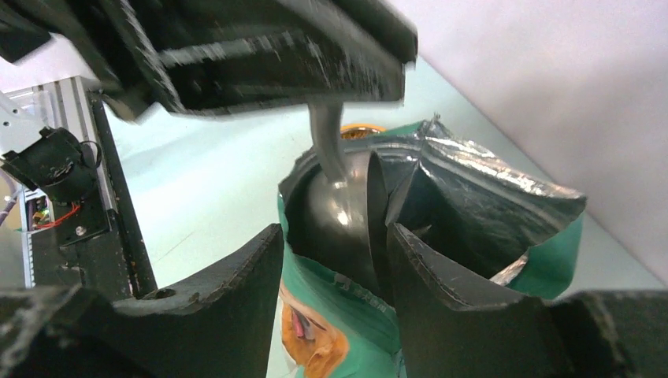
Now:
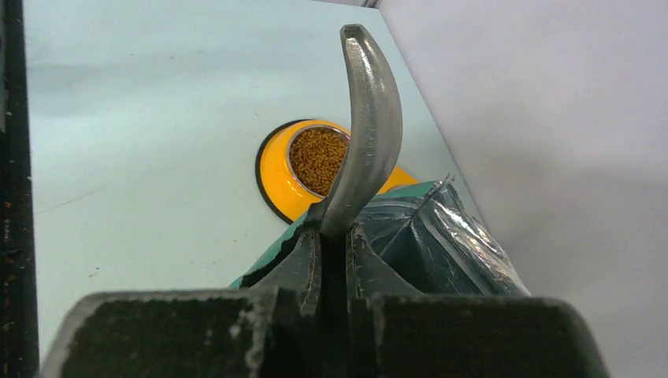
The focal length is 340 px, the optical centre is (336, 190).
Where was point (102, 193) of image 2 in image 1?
[193, 237]
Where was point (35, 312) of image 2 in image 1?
hidden
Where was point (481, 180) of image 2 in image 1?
[522, 129]
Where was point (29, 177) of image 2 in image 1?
[141, 240]
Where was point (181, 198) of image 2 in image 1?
[252, 225]
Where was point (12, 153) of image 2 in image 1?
[126, 226]
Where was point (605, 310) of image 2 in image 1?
out of view
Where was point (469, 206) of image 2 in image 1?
[518, 158]
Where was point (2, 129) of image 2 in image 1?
[116, 211]
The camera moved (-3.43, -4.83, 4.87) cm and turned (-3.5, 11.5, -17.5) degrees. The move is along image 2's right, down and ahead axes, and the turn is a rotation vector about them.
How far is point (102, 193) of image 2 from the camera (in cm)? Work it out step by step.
In image 1: (193, 237)
Lens distortion: small
Without the rotation = (193, 237) rotated by (3.5, -11.5, 17.5) degrees = (100, 159)
Disparity in y = 159 − 193 = -34 px
Pixels from centre = 159 − 190 = -31 px
Depth = (focal length × move down − pixels from centre × move ahead) ÷ disparity = (340 × (-4.83) − (-31) × 4.87) ÷ (-34) = (-1642.2 − (-150.97)) ÷ (-34) = -1491.23 ÷ (-34) = 43.9 cm
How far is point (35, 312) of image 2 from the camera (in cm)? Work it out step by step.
In image 1: hidden, so can't triangulate
Depth by eye ≈ 36.5 cm
